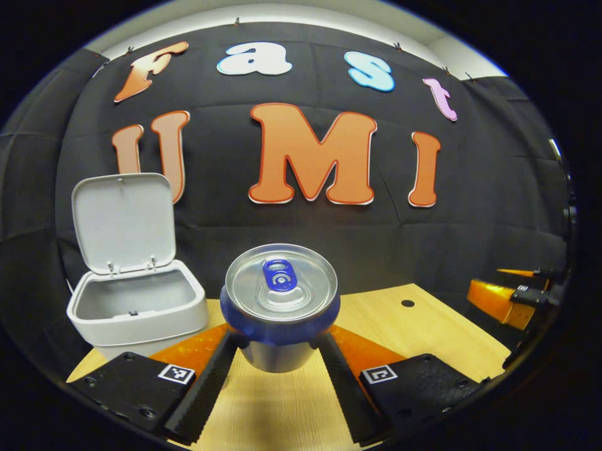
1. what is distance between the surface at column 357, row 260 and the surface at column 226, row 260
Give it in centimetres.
As the crow flies, the surface at column 357, row 260 to the surface at column 226, row 260 is 42.5 cm.
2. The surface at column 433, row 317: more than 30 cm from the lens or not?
Yep.
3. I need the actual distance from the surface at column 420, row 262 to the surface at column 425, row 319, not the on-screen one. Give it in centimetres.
The surface at column 425, row 319 lies at a distance from the surface at column 420, row 262 of about 28.9 cm.
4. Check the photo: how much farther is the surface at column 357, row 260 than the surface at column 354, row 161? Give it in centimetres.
Compared with the surface at column 354, row 161, the surface at column 357, row 260 is farther from the lens by 10.4 cm.
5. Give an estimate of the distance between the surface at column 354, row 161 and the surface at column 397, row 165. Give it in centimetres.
In the real scene, the surface at column 354, row 161 and the surface at column 397, row 165 are separated by 15.8 cm, point to point.
